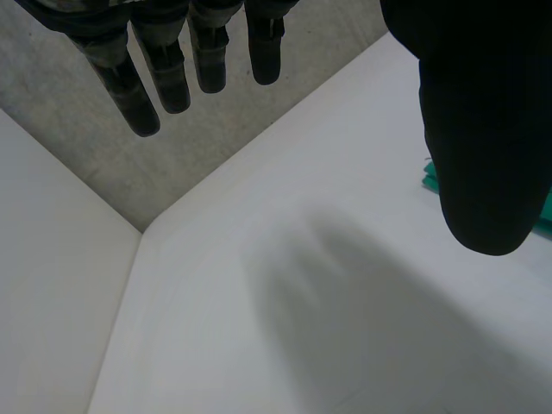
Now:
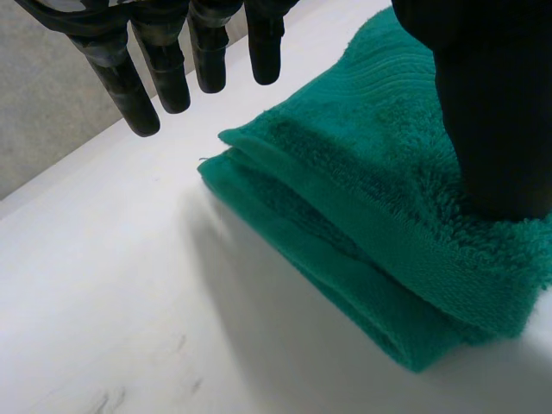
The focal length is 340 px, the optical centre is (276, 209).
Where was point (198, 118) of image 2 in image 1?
[364, 127]
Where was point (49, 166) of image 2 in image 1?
[193, 185]
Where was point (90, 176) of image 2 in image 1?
[251, 191]
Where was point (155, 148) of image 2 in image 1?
[323, 160]
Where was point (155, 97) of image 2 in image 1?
[287, 113]
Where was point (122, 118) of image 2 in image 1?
[256, 137]
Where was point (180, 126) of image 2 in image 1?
[343, 137]
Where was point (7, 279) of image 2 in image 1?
[205, 289]
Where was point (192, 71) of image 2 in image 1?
[321, 85]
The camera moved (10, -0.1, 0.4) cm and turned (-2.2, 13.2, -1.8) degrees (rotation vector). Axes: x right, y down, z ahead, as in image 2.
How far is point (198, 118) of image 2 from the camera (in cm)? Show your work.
Match in image 1: (364, 127)
Lens distortion: small
Without the rotation = (364, 127) rotated by (2.2, -13.2, 1.8) degrees = (287, 117)
Shift in x = 287 − 198 = 89 px
Pixels from centre = 287 − 276 = 11 px
Depth = (focal length × move right − pixels from centre × move ahead) / shift = (340 × 10 − 11 × 0.4) / 89 = (3400 − 4.4) / 89 = 3395.6 / 89 = 38.2 cm
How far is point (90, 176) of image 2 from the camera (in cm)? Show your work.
Match in image 1: (251, 191)
Lens distortion: small
Without the rotation = (251, 191) rotated by (2.2, -13.2, 1.8) degrees = (170, 175)
Shift in x = 170 − 90 = 80 px
Pixels from centre = 170 − 276 = -106 px
Depth = (focal length × move right − pixels from centre × move ahead) / shift = (340 × 10 − (-106) × 0.4) / 80 = (3400 − (-42.4)) / 80 = 3442.4 / 80 = 43.0 cm
